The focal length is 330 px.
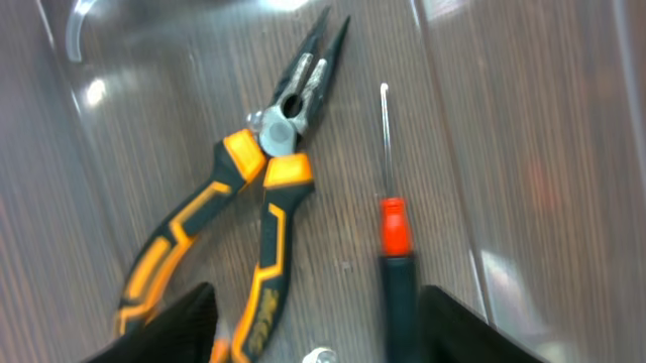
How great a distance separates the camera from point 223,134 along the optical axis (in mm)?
148

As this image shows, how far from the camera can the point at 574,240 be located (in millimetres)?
151

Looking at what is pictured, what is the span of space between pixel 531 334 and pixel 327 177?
0.12 m

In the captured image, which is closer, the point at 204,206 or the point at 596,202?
the point at 204,206

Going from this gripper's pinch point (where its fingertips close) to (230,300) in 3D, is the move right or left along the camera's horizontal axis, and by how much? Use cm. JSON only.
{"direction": "left", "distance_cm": 4.3}

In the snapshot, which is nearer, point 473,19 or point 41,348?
point 473,19

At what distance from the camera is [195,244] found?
0.15m

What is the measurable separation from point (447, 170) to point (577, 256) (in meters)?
0.07

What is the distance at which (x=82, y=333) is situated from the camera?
6.36 inches

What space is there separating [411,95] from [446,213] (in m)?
0.06

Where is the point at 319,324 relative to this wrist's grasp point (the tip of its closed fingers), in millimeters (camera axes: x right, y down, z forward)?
(0, 35, 63)

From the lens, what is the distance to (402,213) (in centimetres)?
14.8

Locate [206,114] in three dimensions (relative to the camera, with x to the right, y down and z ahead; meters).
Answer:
(-0.051, -0.030, 0.148)

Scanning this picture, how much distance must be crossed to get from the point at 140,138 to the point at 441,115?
0.14m

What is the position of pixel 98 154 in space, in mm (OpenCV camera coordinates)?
(-103, -12, 151)

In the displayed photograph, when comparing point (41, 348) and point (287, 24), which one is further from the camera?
point (41, 348)

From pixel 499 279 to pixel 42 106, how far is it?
0.23 metres

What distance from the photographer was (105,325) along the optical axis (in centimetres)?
16.1

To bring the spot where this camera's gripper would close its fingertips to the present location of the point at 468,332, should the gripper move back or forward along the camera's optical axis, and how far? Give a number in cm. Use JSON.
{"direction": "back", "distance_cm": 2.9}

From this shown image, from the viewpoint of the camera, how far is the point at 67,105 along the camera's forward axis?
0.489 ft

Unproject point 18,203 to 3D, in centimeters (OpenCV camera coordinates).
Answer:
(-14.4, 1.1, 15.5)

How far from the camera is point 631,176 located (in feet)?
0.48

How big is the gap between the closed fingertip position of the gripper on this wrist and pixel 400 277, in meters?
0.06

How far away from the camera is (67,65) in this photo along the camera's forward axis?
147 mm

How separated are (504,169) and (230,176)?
0.12 metres
